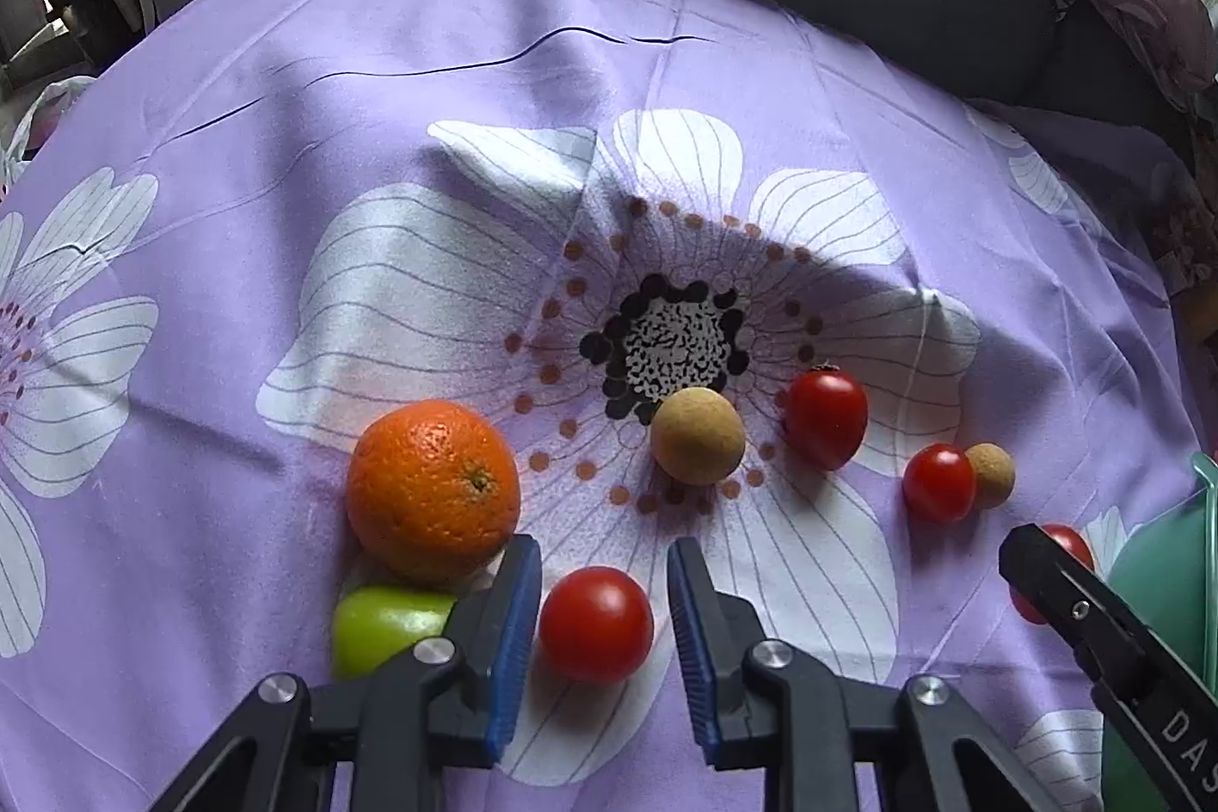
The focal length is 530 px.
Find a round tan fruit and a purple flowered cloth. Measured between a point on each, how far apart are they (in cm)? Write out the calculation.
Round tan fruit: at (697, 430), depth ≈ 13.4 cm
Purple flowered cloth: at (554, 189), depth ≈ 14.3 cm
Offset in the image plane ≈ 8.0 cm
Depth offset = 14.3 - 13.4 = 0.9 cm
Straight-line distance = sqrt(offset in the image plane^2 + depth offset^2) = sqrt(8.0^2 + 0.9^2) = 8.1 cm
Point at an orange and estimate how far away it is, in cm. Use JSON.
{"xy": [434, 476], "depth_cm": 10.1}
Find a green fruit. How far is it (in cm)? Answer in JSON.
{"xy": [382, 620], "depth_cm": 9.5}
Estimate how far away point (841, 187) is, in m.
0.188
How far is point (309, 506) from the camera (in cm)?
10.1
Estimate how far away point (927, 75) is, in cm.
34.0
